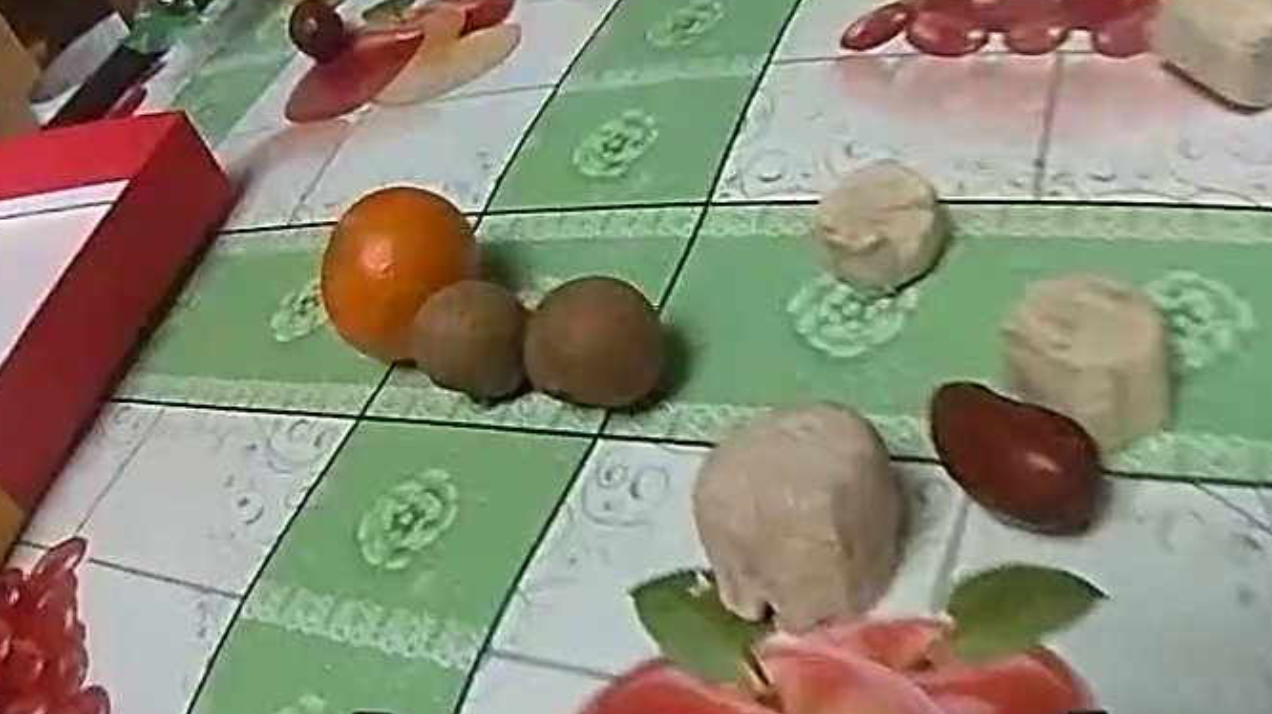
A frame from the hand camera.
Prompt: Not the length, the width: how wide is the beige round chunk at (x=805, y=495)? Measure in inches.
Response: About 1 inch across.

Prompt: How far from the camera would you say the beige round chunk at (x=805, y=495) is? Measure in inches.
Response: The camera is 6 inches from the beige round chunk at (x=805, y=495).

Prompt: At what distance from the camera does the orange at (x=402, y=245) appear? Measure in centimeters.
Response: It's roughly 22 centimeters from the lens.

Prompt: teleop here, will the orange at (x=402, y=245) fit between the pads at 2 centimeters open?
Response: no

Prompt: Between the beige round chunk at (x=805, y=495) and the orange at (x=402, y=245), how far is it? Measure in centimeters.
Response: roughly 11 centimeters

